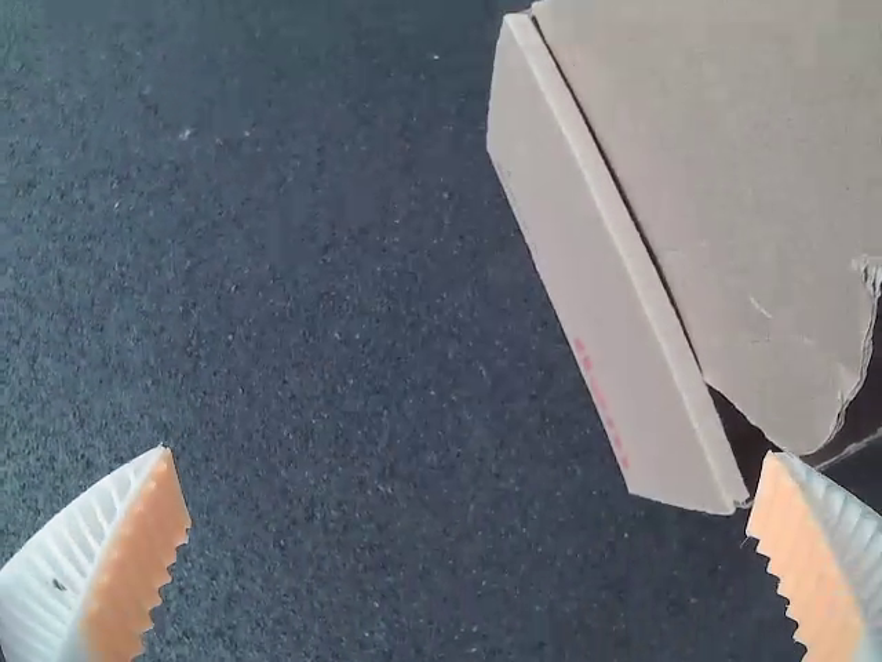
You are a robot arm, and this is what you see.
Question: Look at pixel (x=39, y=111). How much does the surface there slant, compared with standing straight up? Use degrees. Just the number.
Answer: 90

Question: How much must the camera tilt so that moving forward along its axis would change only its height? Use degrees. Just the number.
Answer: 10

